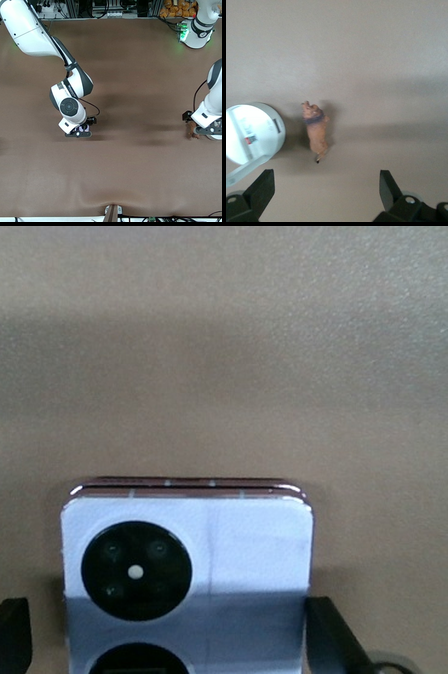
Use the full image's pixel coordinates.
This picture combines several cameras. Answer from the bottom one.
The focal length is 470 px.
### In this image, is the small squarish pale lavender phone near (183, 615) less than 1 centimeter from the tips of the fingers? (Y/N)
N.

